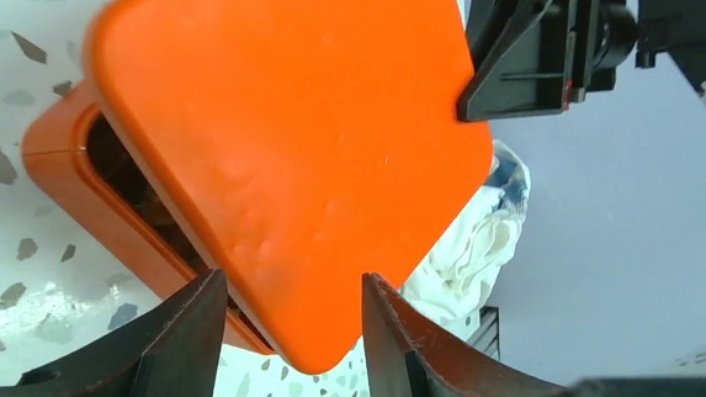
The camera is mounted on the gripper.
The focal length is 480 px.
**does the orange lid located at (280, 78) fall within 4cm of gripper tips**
No

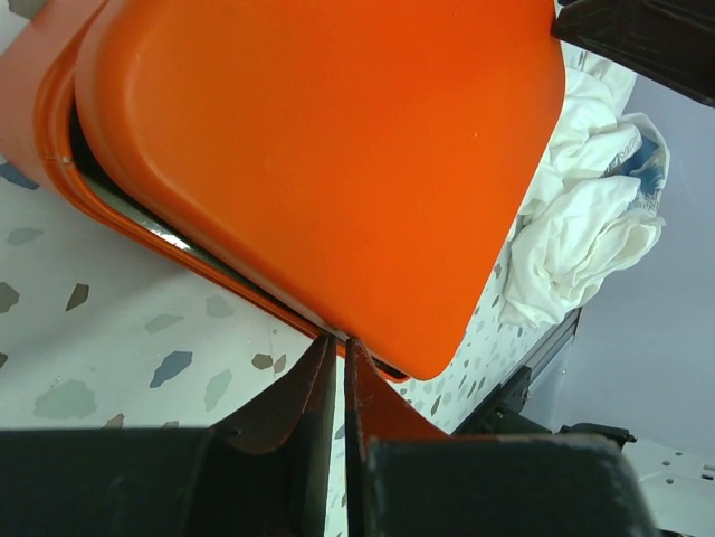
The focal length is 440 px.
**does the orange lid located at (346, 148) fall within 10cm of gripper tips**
Yes

